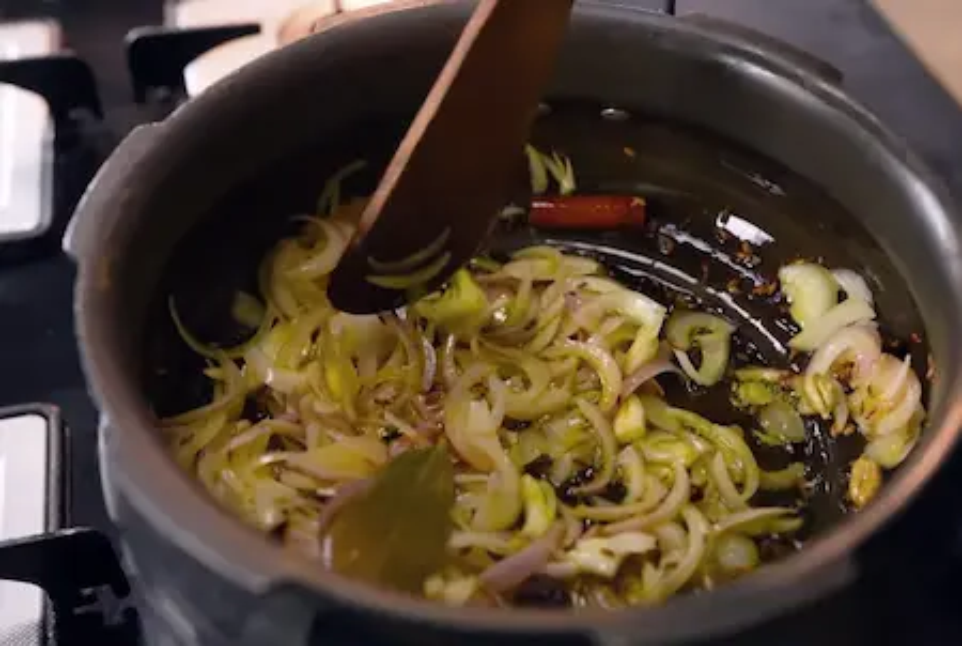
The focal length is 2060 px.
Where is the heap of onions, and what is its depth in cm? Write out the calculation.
Location: (520, 420)
Edges: (167, 420), (898, 458)
Size in the image = sqrt((898 - 167)^2 + (458 - 420)^2) = 732 px
Actual size: about 17.5 cm
Depth = focal length * actual size / size in the image = 2060 * 17.5 / 732 = 49.2 cm
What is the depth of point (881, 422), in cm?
48.7
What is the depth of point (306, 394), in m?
0.494
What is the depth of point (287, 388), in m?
0.496
